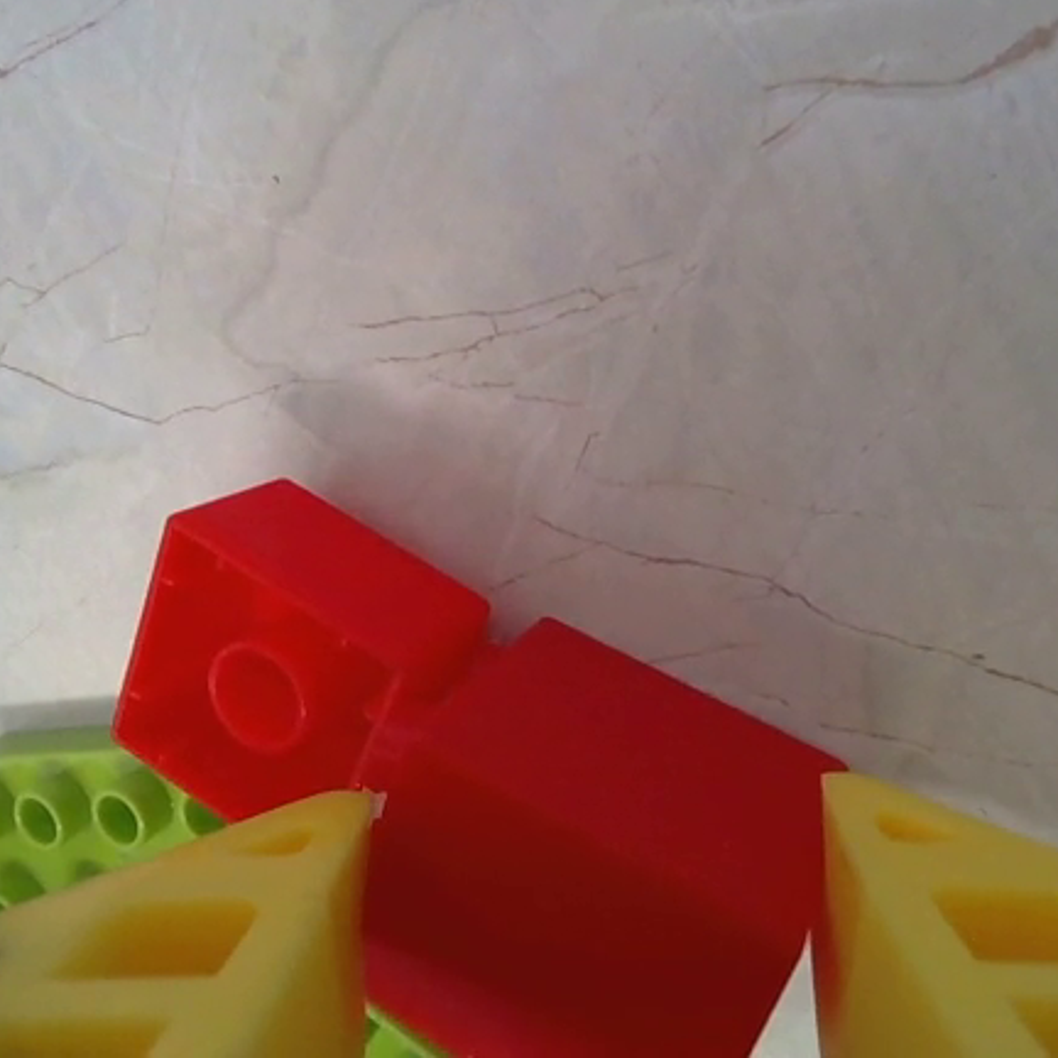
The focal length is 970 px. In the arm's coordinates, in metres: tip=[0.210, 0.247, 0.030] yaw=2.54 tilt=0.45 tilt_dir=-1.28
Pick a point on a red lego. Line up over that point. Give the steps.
Red lego: pixel (598, 843)
Spot straight below the gripper: (589, 836)
Error right in the image ≈ 0.004 m
Error up in the image ≈ 0.005 m
Image right, in the arm's axes = (cos(yaw), sin(yaw)) = (cos(2.54), sin(2.54)) = (-0.824, 0.566)
Image up, in the arm's axes = (-sin(yaw), cos(yaw)) = (-0.566, -0.824)
Move = error right · image right + error up · image up = 0.004 · (-0.824, 0.566) + 0.005 · (-0.566, -0.824) = (-0.006, -0.002) m
Goal = tip + move = (0.210, 0.247) + (-0.006, -0.002) = (0.204, 0.245) m
Length of the move = √((-0.006)² + (-0.002)²) = 0.006 m
Lined up already (within 0.02 m)? 0.006 < 0.02, so yes
